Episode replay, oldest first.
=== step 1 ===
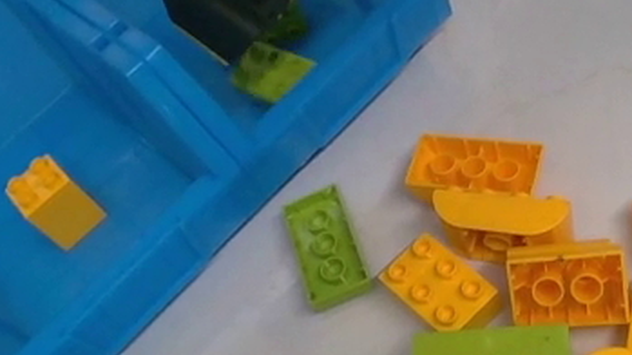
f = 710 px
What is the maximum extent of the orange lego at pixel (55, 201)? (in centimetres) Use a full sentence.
At its longest, the orange lego at pixel (55, 201) measures roughly 4.9 cm.
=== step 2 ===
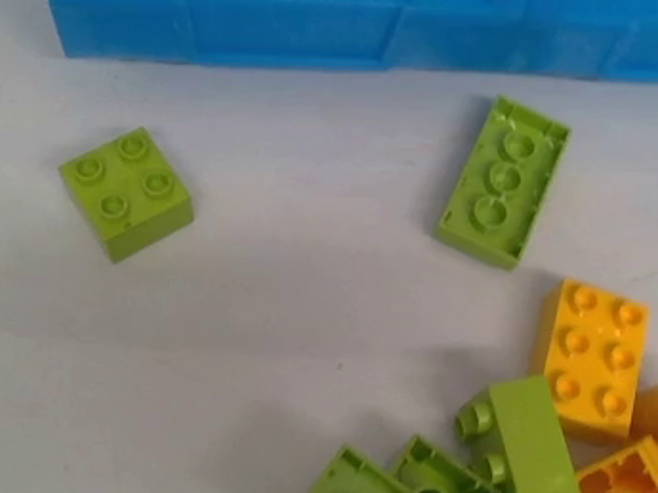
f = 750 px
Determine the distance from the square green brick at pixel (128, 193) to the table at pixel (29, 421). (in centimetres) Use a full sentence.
From the square green brick at pixel (128, 193) to the table at pixel (29, 421) it is 7.9 cm.
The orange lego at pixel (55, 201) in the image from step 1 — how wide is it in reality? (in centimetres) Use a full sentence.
For the orange lego at pixel (55, 201) in the image from step 1, the width is 3.1 cm.
